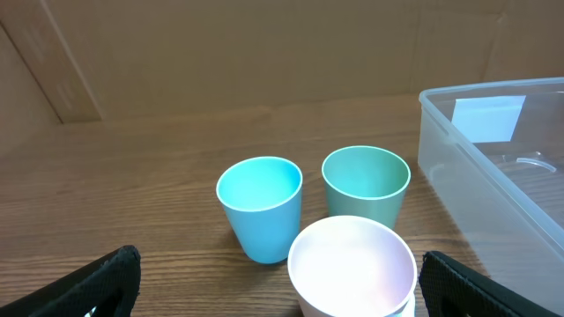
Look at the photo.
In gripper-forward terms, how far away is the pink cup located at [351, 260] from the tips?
~0.092 m.

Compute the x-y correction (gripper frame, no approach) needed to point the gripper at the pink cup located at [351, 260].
Right 0.053 m, down 0.094 m.

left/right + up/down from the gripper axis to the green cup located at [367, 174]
Right 0.086 m, down 0.071 m.

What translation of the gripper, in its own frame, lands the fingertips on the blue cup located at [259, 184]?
Left 0.024 m, down 0.078 m, forward 0.179 m.

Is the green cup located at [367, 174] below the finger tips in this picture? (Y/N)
N.

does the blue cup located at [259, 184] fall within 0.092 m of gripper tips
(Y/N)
N.

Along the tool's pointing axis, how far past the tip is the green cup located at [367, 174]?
~0.187 m.

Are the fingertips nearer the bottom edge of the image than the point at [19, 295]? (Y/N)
N.

